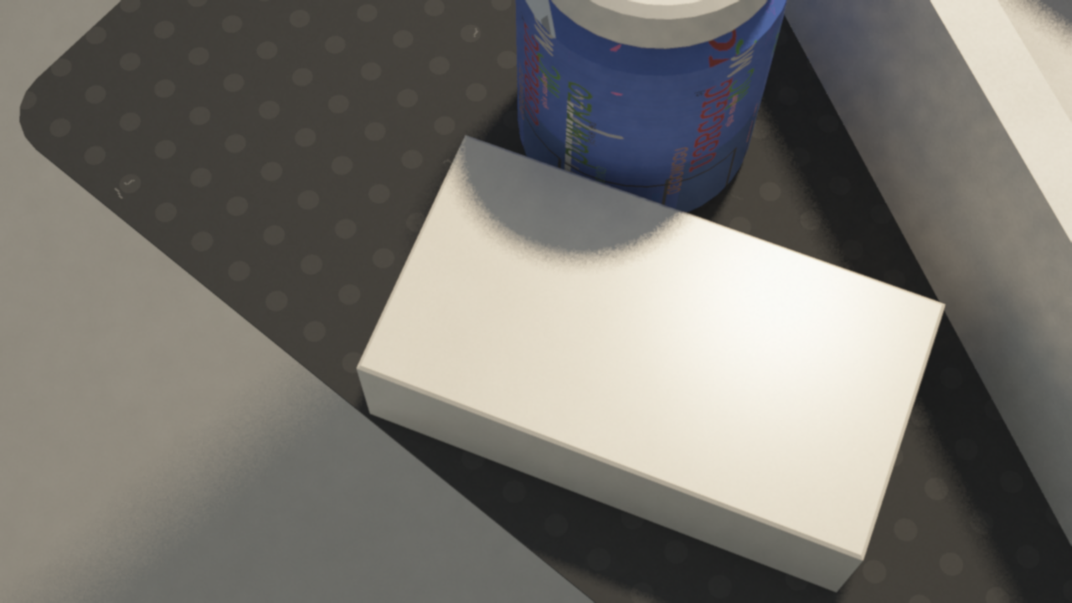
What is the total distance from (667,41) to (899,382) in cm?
9.4

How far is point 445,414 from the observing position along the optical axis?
0.359m

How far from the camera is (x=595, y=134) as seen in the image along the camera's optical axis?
36.0cm

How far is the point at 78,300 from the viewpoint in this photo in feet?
4.457

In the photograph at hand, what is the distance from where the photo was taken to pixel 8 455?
1.306 meters

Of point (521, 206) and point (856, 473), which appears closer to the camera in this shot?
point (856, 473)

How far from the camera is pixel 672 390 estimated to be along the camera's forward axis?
0.351m

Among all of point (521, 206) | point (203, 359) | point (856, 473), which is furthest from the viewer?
point (203, 359)

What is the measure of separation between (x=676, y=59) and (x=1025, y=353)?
107mm

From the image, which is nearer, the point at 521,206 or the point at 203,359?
the point at 521,206

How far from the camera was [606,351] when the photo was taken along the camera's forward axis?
0.355 m

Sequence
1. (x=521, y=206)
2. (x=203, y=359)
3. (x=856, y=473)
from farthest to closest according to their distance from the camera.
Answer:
(x=203, y=359)
(x=521, y=206)
(x=856, y=473)

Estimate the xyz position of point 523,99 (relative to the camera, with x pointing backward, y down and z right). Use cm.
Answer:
(-38.1, -4.9, -0.3)

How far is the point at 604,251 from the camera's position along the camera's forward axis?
0.364m

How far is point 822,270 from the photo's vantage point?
362mm

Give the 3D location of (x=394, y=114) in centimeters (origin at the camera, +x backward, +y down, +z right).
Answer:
(-41.6, -4.9, -3.7)

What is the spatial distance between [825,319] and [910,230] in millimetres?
54

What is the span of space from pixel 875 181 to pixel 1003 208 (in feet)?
0.220

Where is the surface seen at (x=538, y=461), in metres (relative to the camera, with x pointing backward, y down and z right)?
(-0.365, 0.037, 0.000)

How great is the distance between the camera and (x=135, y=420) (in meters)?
1.317

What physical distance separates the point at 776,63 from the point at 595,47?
10.5 centimetres
